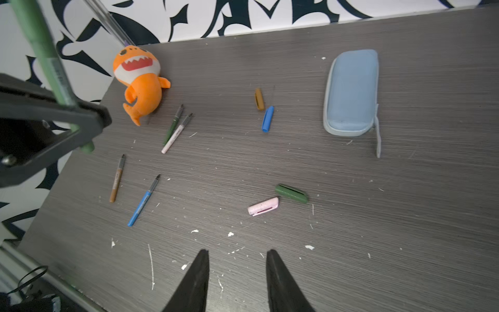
<question>With the camera's rightward direction counted as positive, is the sideways correction the gripper needs to line up with the pink cap at (263, 206) negative or positive?</question>
<answer>Positive.</answer>
<question>Which word wrongly describes where the blue pen at (144, 201) is relative to the dark green cap at (291, 194), left or right?</question>
<answer>Right.</answer>
<question>If columns are counted from the image's right edge, is the white-pink pen at (177, 133)'s column number minus the pink cap at (263, 206)'s negative or positive?</question>
<answer>Positive.</answer>
<question>Would shifting the white-pink pen at (177, 133) to the left, in the camera's view, reduce its clearance from the dark green cap at (291, 194)?</question>
<answer>No.</answer>
